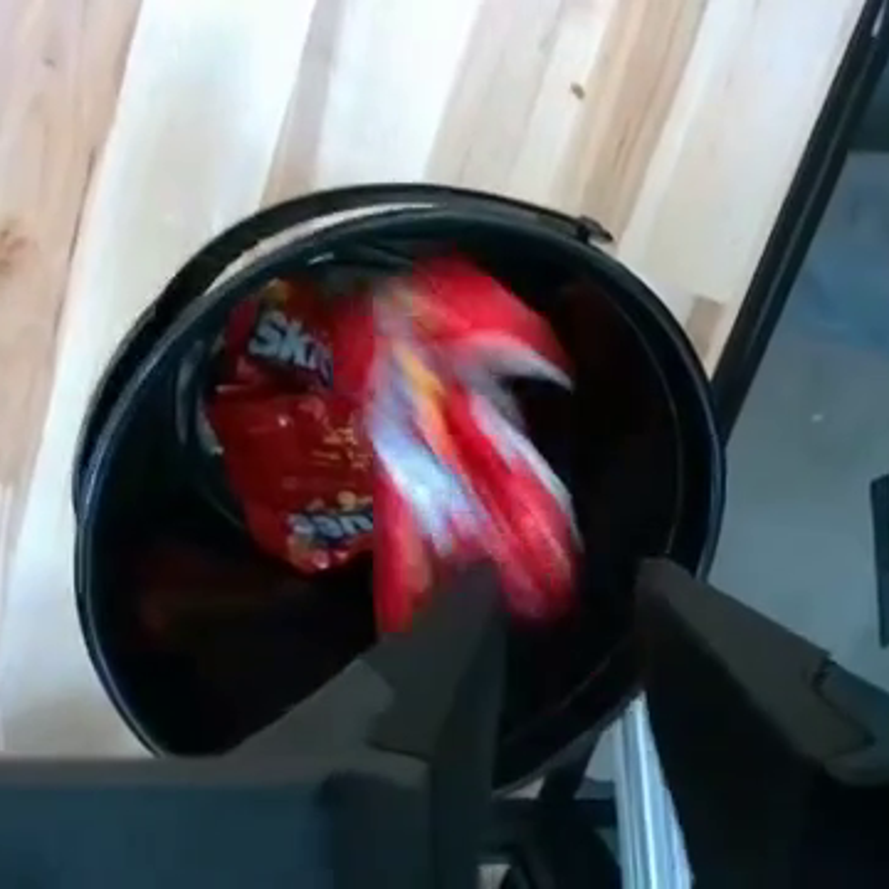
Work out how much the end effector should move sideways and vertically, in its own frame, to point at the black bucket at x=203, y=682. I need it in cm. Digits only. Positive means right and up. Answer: -7.9, -5.8
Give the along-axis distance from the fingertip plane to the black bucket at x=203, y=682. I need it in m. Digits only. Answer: 0.058
